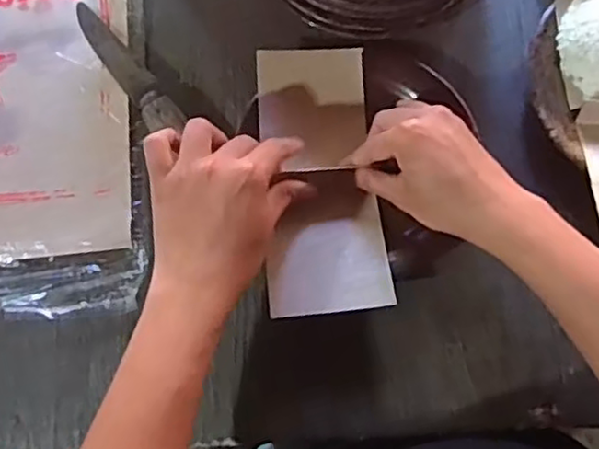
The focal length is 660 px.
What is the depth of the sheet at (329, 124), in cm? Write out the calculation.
Edge pixels: (314, 49), (333, 313)
True size ≈ 20.2 cm
Apparent size = sqrt((333 - 314)^2 + (313 - 49)^2) = 265 px
Depth = focal length * true size / apparent size = 660 * 20.2 / 265 = 50.3 cm
